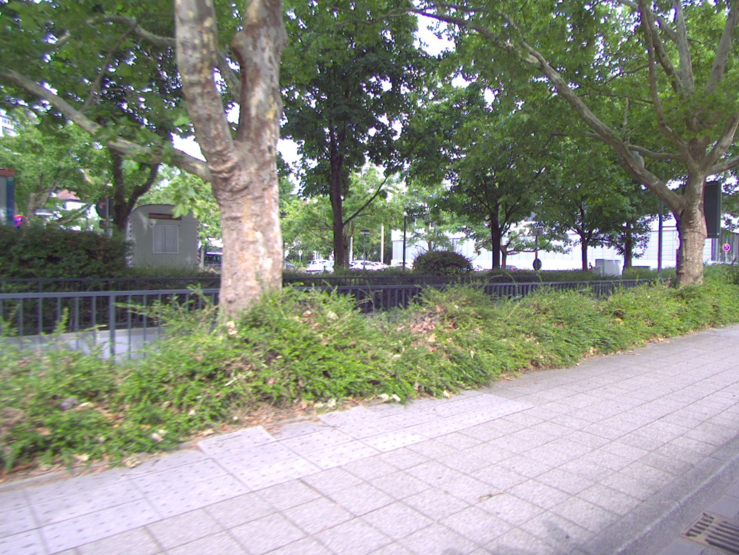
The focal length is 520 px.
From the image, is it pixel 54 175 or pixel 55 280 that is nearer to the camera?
pixel 55 280

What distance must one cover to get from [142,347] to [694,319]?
1020cm

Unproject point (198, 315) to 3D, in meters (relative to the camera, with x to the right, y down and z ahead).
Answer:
(-1.59, 0.35, 4.92)

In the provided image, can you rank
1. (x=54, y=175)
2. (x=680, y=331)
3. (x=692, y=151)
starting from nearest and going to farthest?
(x=680, y=331) → (x=692, y=151) → (x=54, y=175)

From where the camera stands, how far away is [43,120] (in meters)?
6.88

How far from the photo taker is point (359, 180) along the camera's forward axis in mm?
30075

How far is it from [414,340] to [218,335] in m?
2.35

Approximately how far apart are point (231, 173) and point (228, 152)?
189 mm

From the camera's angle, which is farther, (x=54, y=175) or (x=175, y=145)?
(x=54, y=175)

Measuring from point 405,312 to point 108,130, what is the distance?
3833 mm

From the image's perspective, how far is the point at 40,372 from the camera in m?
8.66

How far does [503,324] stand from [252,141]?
4.14 metres

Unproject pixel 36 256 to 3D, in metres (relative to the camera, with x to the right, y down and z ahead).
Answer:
(-5.75, -0.36, 9.22)

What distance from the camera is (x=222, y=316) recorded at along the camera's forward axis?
15.5 ft

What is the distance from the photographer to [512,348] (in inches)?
254

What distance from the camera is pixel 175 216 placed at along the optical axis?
505 cm

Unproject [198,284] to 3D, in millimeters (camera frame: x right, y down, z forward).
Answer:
(-1649, 59, 5073)

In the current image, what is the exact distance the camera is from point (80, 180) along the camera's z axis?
25.5 m

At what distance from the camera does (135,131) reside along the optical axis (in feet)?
19.7

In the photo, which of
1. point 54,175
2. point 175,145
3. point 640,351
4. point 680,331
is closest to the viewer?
point 175,145

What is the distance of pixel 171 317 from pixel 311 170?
17931mm

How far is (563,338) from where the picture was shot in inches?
281

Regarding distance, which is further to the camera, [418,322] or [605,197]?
[605,197]
